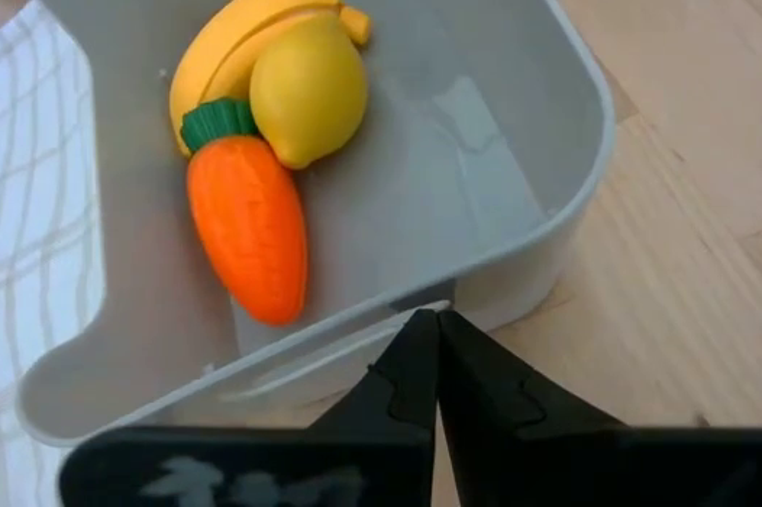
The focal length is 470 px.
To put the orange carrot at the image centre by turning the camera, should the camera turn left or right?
left

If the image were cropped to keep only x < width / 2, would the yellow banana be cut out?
no

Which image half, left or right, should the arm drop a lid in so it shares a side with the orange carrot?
left

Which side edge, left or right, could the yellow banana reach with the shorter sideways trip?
left

